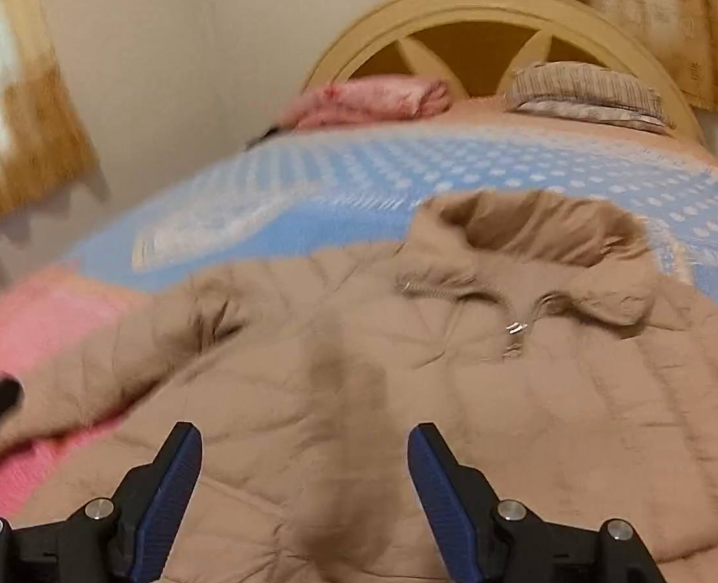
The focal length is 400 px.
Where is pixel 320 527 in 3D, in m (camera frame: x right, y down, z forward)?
(-0.016, 0.114, 0.169)

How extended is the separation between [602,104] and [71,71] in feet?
6.916

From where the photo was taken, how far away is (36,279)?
2.144 feet

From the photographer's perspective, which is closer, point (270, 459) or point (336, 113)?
point (270, 459)

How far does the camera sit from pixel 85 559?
0.046 m

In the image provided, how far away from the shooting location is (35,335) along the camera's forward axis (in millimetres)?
448

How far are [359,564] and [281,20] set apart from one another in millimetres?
2213

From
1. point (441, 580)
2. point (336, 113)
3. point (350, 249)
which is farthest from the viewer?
point (336, 113)

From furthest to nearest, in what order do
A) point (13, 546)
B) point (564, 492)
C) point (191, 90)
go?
point (191, 90) > point (564, 492) > point (13, 546)

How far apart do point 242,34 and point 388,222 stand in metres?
1.955

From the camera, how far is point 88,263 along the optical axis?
25.80 inches

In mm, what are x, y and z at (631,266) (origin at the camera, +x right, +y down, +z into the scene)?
(249, -28, 300)

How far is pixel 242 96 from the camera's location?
80.64 inches

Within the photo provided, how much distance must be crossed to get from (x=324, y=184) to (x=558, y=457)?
2.155 feet

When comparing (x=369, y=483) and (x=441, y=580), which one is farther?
(x=369, y=483)

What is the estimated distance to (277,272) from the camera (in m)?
0.419

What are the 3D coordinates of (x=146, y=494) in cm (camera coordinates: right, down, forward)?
(-4.5, 4.4, 6.9)

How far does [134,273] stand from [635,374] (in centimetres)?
65.1

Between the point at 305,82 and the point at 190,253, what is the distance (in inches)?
62.25

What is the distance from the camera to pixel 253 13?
5.629 ft

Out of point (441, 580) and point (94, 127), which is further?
point (94, 127)

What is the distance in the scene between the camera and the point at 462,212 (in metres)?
0.412

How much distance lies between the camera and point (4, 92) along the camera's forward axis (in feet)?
3.140
